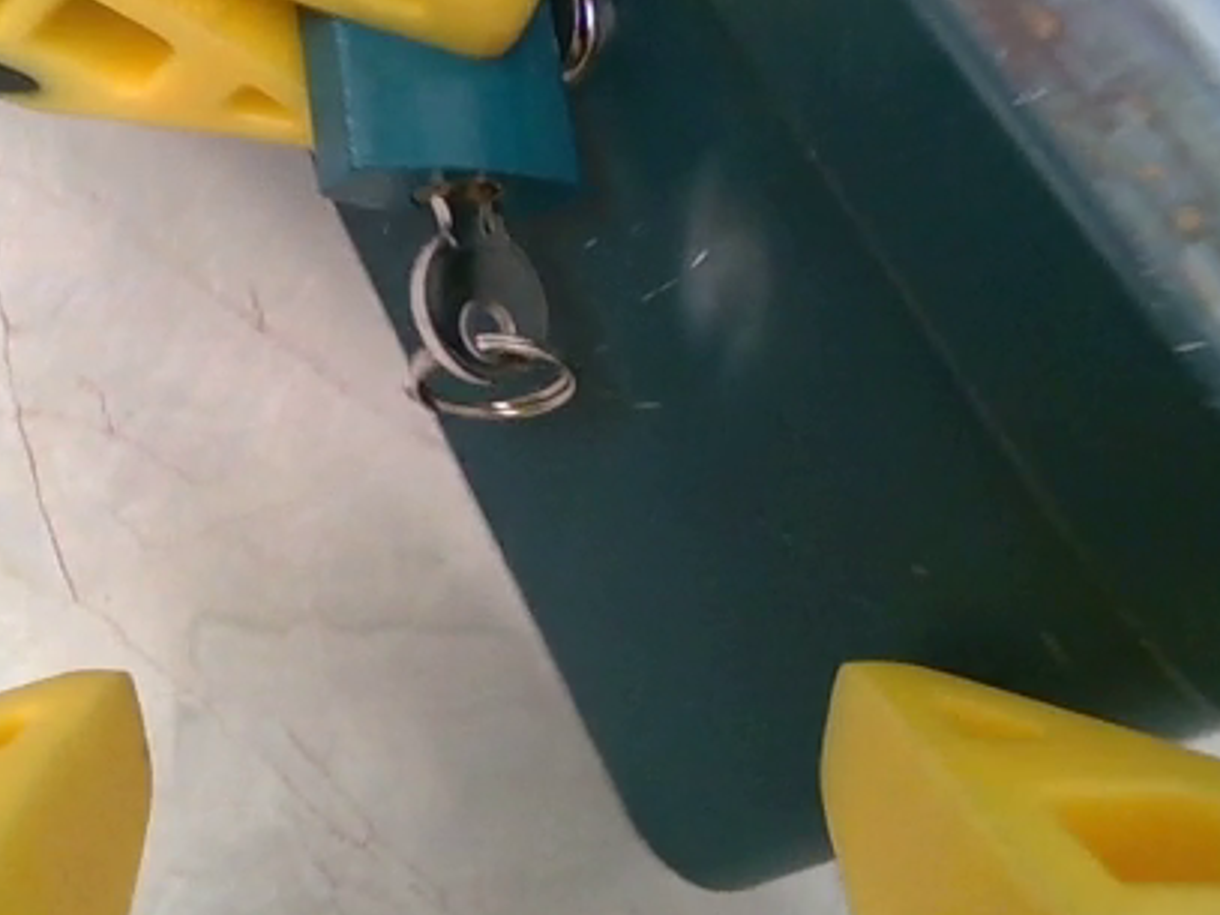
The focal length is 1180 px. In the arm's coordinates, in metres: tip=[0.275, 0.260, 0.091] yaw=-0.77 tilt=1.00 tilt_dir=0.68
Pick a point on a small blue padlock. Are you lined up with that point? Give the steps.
Small blue padlock: at (436, 121)
Where the gripper would land, going straight down: (375, 834)
Offset right in the image ≈ -0.008 m (measured parallel to the ground, though from here the point appears right of the landing spot)
Offset up in the image ≈ 0.044 m
Image right, in the arm's axes = (cos(yaw), sin(yaw)) = (cos(-0.77), sin(-0.77)) = (0.718, -0.696)
Image up, in the arm's axes = (-sin(yaw), cos(yaw)) = (0.696, 0.718)
Move = offset right × image right + offset up × image up = -0.008 × (0.718, -0.696) + 0.044 × (0.696, 0.718) = (0.025, 0.037) m
Target = tip + move = (0.275, 0.260) + (0.025, 0.037) = (0.300, 0.297) m
Length of the move = √(0.025² + 0.037²) = 0.045 m
Lined up (within 0.02 m)? 0.045 ≥ 0.02, so no
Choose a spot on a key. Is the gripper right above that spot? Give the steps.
Key: at (496, 292)
Where the gripper would land, going straight down: (375, 834)
Offset right in the image ≈ -0.001 m
Offset up in the image ≈ 0.034 m
Image right, in the arm's axes = (cos(yaw), sin(yaw)) = (cos(-0.77), sin(-0.77)) = (0.718, -0.696)
Image up, in the arm's axes = (-sin(yaw), cos(yaw)) = (0.696, 0.718)
Move = offset right × image right + offset up × image up = -0.001 × (0.718, -0.696) + 0.034 × (0.696, 0.718) = (0.023, 0.025) m
Target = tip + move = (0.275, 0.260) + (0.023, 0.025) = (0.298, 0.285) m
Length of the move = √(0.023² + 0.025²) = 0.034 m
Lined up (within 0.02 m)? 0.034 ≥ 0.02, so no
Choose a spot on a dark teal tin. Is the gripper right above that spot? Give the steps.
Dark teal tin: at (870, 463)
Where the gripper would land, going straight down: (375, 834)
Offset right in the image ≈ 0.034 m
Offset up in the image ≈ 0.021 m
Image right, in the arm's axes = (cos(yaw), sin(yaw)) = (cos(-0.77), sin(-0.77)) = (0.718, -0.696)
Image up, in the arm's axes = (-sin(yaw), cos(yaw)) = (0.696, 0.718)
Move = offset right × image right + offset up × image up = 0.034 × (0.718, -0.696) + 0.021 × (0.696, 0.718) = (0.039, -0.009) m
Target = tip + move = (0.275, 0.260) + (0.039, -0.009) = (0.314, 0.251) m
Length of the move = √(0.039² + (-0.009)²) = 0.040 m
Lined up (within 0.02 m)? 0.040 ≥ 0.02, so no
